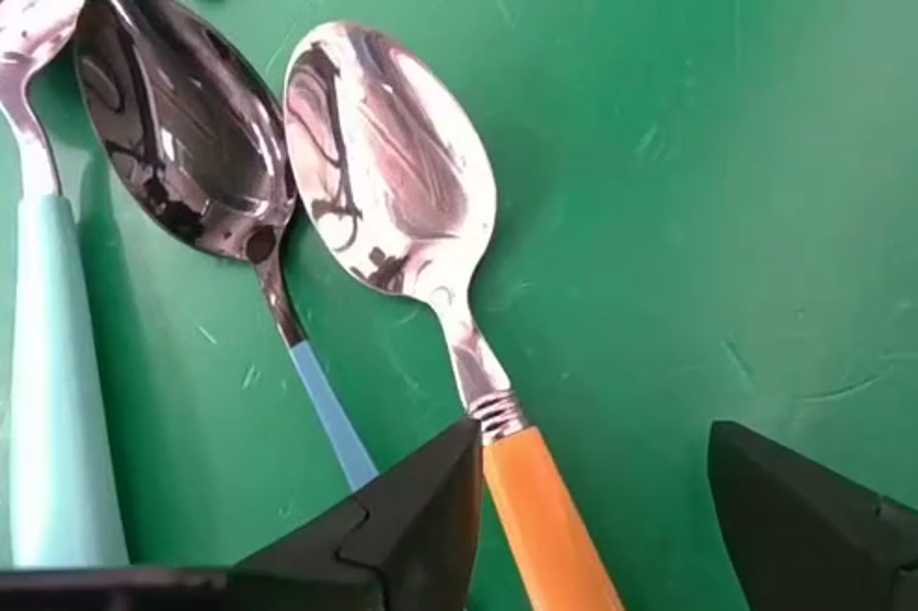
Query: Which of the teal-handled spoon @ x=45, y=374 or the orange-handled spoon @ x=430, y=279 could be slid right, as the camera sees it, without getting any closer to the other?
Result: the orange-handled spoon
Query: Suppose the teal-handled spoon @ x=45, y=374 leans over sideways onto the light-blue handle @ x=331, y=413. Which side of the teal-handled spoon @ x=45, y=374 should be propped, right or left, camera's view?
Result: right
